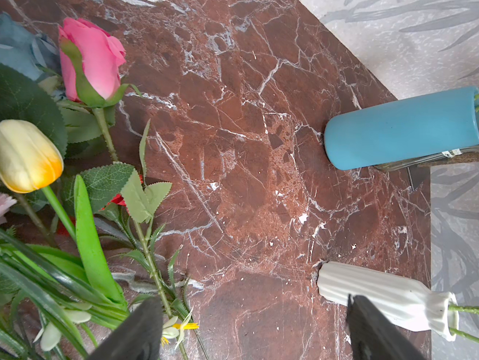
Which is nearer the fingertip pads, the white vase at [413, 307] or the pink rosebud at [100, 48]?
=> the pink rosebud
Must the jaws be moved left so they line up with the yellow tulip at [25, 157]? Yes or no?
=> yes
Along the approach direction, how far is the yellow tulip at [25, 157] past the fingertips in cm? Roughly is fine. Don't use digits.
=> eight centimetres
